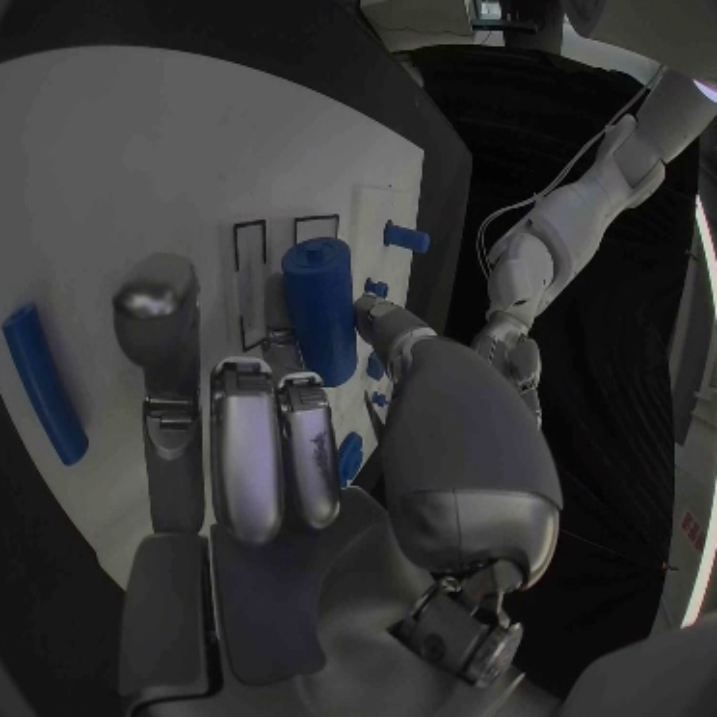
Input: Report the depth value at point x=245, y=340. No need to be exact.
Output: Close to 13 centimetres.
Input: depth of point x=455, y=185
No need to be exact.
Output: 47 centimetres.
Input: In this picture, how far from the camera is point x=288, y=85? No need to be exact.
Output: About 11 centimetres.
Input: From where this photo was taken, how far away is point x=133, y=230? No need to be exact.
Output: Roughly 8 centimetres from the viewpoint.
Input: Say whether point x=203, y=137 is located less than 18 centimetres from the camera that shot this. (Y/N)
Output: Y
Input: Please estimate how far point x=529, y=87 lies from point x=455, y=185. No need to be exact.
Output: Just about 105 centimetres.
